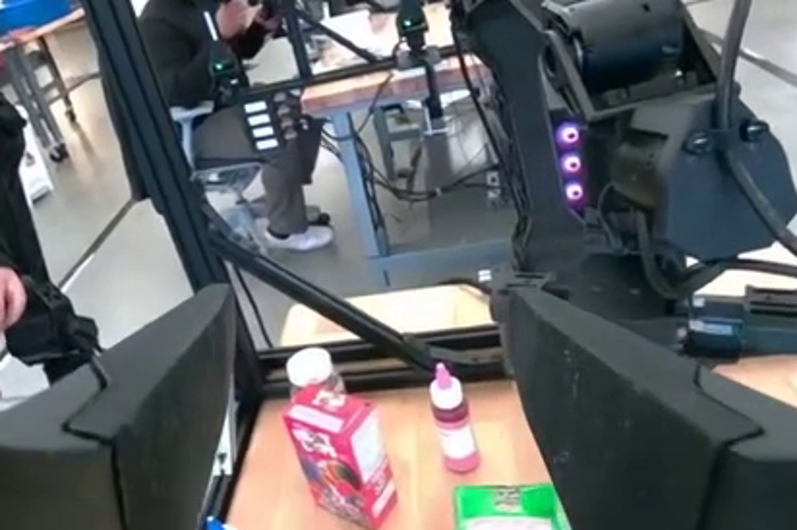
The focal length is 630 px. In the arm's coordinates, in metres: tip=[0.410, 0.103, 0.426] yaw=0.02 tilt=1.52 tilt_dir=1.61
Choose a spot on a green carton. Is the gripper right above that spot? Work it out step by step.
Green carton: at (511, 521)
Spot straight below the gripper: below the image
Error right in the image ≈ 0.034 m
Error up in the image ≈ 0.198 m
Image right, in the arm's axes = (cos(yaw), sin(yaw)) = (cos(0.02), sin(0.02)) = (1.000, 0.020)
Image up, in the arm's axes = (-sin(yaw), cos(yaw)) = (-0.020, 1.000)
Move = error right · image right + error up · image up = 0.034 · (1.000, 0.020) + 0.198 · (-0.020, 1.000) = (0.030, 0.199) m
Goal = tip + move = (0.410, 0.103) + (0.030, 0.199) = (0.440, 0.302) m
Length of the move = √(0.030² + 0.199²) = 0.201 m
Lined up (within 0.02 m)? 0.201 ≥ 0.02, so no
